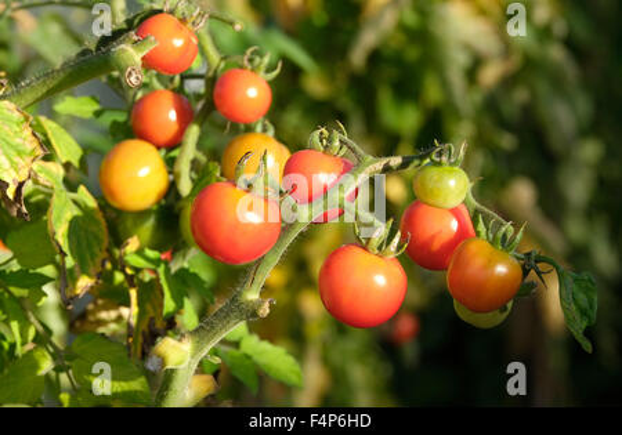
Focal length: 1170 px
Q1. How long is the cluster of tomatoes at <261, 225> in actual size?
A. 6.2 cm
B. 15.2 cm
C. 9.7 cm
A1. B

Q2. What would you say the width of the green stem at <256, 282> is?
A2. 1.1 cm

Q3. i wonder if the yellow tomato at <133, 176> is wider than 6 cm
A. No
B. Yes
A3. A

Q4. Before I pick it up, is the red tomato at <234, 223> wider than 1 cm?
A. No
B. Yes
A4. B

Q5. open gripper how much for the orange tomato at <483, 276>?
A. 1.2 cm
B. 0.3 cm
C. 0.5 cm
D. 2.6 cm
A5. D

